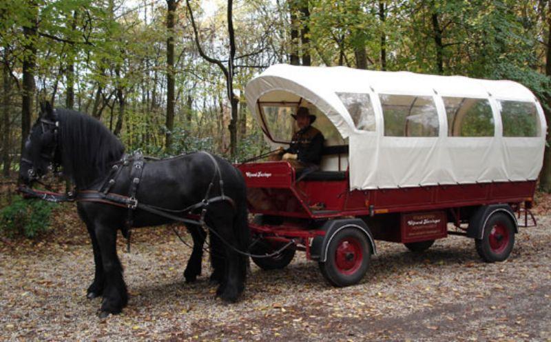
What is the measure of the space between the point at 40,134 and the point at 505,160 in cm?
689

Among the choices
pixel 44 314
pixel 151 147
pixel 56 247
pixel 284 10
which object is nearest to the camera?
pixel 44 314

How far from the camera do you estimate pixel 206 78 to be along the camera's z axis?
16922 mm

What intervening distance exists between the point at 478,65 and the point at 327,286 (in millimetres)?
10162

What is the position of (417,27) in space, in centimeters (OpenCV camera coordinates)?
(436, -442, 1548)

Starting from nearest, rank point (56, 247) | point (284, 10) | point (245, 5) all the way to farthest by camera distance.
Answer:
point (56, 247)
point (284, 10)
point (245, 5)

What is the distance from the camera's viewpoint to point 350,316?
5.37 m

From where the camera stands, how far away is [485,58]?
14.2 m

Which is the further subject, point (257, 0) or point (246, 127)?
point (246, 127)

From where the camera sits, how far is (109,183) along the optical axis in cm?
573

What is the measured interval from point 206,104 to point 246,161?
83.9 feet

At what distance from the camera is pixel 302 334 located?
16.0ft

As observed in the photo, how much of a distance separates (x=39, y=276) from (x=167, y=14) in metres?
10.8

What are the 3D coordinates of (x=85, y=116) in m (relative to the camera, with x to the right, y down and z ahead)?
(-2.20, -0.63, 5.81)

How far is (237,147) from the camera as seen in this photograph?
42.8 feet

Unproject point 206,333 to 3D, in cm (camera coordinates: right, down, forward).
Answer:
(-68, 160, 495)

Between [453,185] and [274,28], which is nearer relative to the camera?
[453,185]

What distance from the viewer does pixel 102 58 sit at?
12766 mm

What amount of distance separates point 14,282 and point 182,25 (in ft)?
45.6

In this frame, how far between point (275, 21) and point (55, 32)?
7274mm

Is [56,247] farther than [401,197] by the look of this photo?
Yes

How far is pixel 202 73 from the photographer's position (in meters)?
16.9

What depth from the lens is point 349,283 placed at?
22.1 feet
